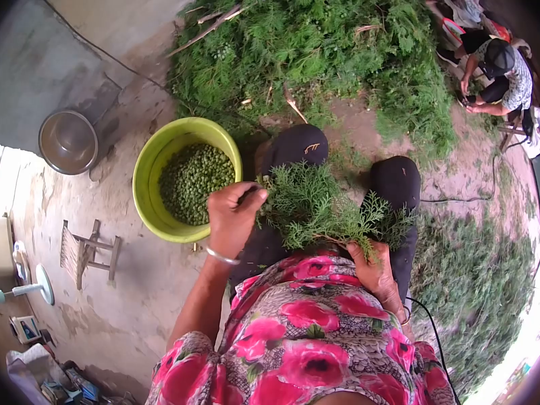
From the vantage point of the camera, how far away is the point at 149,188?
771mm

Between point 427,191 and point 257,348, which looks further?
point 427,191

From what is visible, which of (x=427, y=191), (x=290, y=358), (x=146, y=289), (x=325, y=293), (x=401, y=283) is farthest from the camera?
(x=146, y=289)

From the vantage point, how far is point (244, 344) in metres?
0.199

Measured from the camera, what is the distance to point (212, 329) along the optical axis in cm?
30.0

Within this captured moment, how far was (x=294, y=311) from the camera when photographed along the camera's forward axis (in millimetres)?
220

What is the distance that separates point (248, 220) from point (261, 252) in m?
0.125

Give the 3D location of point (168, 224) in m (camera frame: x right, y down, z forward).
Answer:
(-0.395, 0.090, 0.743)

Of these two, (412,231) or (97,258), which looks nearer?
(412,231)

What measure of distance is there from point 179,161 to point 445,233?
4.174 ft

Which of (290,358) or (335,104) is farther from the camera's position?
(335,104)

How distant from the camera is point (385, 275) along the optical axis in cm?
28.1

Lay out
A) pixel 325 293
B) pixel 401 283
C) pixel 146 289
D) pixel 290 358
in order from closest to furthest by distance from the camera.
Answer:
1. pixel 290 358
2. pixel 325 293
3. pixel 401 283
4. pixel 146 289

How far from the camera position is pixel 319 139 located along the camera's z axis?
413mm

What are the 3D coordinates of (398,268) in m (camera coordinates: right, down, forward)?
(0.263, 0.137, 0.350)

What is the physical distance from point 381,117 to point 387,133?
95mm

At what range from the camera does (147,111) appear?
0.923m

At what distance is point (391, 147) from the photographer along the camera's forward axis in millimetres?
810

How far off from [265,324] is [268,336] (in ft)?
0.081

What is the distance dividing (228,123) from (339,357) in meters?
0.923

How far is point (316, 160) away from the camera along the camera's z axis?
401 millimetres

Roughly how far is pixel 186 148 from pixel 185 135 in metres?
0.066

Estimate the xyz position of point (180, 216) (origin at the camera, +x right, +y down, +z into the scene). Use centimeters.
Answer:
(-37.8, 6.2, 81.9)
